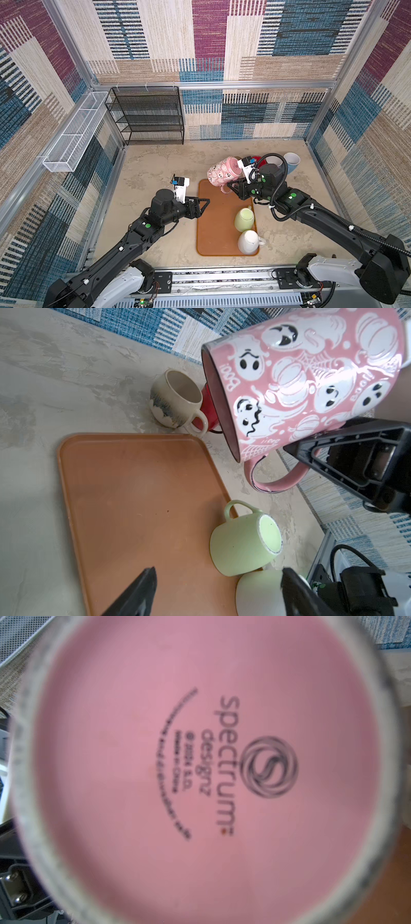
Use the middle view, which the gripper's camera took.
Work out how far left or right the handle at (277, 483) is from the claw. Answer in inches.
2.3 in right
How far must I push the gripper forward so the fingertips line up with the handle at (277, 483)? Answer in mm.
Approx. 83 mm
